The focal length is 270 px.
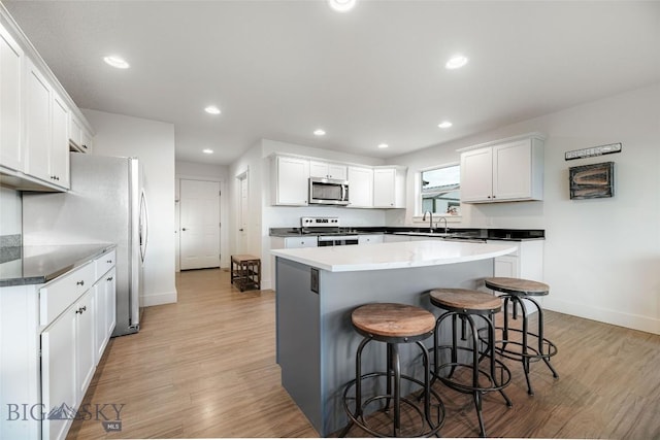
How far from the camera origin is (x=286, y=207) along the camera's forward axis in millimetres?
4867

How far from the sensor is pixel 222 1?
1753mm

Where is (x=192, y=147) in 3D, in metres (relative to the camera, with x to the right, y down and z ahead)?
(-2.64, -1.38, 5.26)

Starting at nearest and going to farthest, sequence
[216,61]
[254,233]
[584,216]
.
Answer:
1. [216,61]
2. [584,216]
3. [254,233]

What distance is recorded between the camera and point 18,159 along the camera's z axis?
1.72 m

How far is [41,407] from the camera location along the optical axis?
1167 millimetres

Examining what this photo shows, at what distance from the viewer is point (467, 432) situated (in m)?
1.48

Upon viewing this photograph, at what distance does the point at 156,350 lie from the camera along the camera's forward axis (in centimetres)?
245

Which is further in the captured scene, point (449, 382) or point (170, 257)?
point (170, 257)

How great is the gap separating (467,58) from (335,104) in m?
1.47

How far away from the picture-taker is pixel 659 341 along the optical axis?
8.57 feet

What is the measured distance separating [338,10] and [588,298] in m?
4.08

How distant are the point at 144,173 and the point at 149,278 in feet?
4.64

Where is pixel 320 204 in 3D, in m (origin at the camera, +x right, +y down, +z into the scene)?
(-0.18, -0.28, 4.91)

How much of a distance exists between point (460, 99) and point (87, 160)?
3954 millimetres

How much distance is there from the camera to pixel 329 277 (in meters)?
1.49

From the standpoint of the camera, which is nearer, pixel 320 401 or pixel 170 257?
pixel 320 401

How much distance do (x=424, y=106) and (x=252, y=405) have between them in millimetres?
3452

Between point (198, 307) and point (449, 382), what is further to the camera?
point (198, 307)

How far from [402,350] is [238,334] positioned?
1.77 meters

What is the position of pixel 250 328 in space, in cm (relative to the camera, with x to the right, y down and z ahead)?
(-86, 117, 296)

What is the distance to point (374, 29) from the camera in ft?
6.57

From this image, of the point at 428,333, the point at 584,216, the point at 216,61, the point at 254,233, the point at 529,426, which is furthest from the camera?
the point at 254,233
